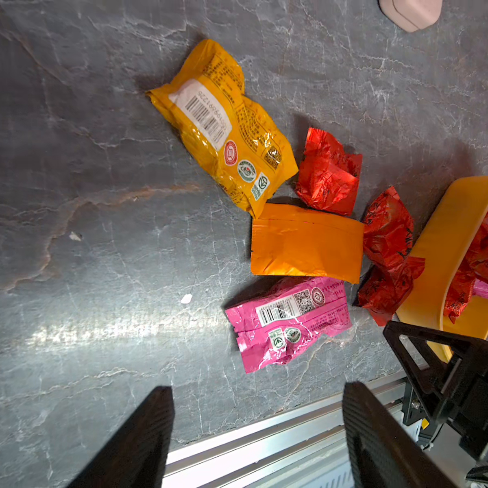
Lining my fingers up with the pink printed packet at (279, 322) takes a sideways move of 0.7 inches right.
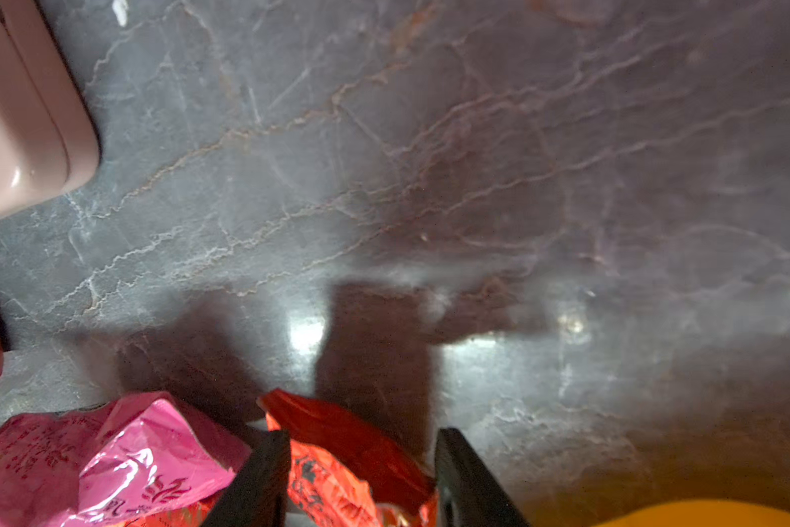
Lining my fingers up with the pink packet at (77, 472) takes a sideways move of 4.6 inches left.
